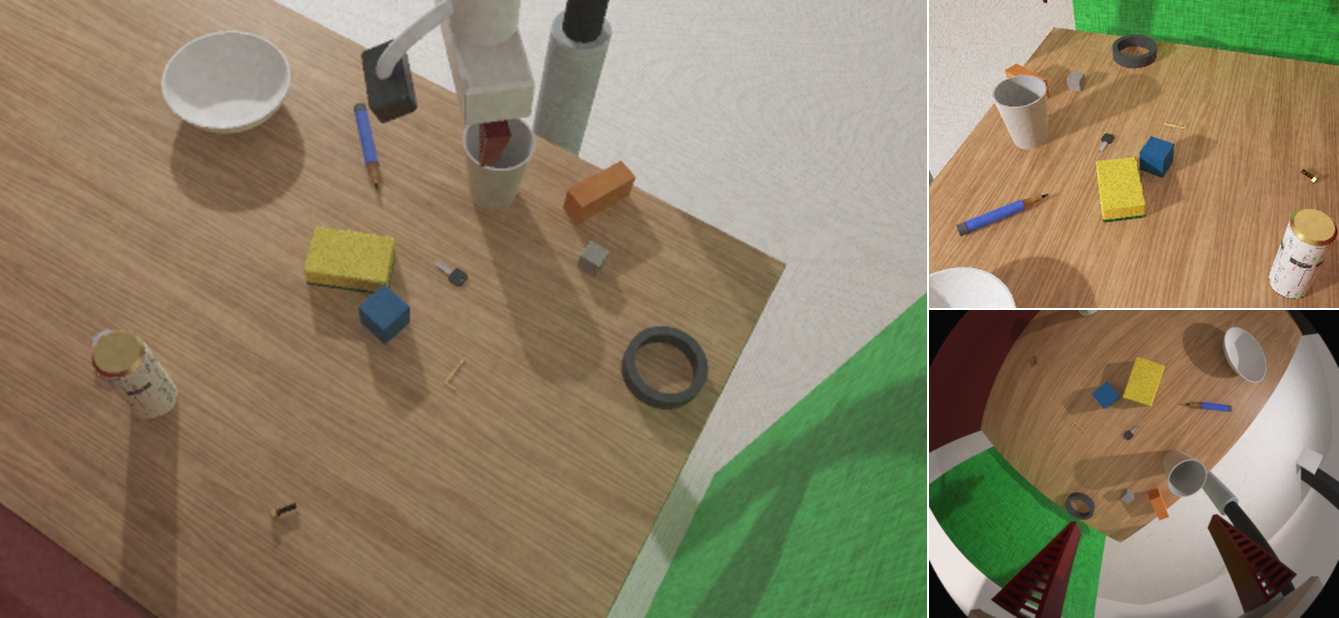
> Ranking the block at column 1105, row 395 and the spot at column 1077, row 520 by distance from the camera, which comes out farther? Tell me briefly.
Looks like the spot at column 1077, row 520.
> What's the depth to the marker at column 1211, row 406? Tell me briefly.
About 11.7 inches from the camera.
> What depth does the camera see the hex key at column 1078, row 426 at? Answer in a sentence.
I'd say 13.0 inches.
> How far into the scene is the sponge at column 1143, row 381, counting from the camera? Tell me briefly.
10.4 inches, roughly.
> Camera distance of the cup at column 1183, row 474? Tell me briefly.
Looks like 13.9 inches.
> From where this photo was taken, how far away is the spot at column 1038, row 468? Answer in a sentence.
The spot at column 1038, row 468 sits about 14.8 inches away.
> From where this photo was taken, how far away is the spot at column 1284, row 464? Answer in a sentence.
It's about 48.2 inches away.
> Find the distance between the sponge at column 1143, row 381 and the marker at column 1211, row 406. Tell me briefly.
7.2 inches or so.
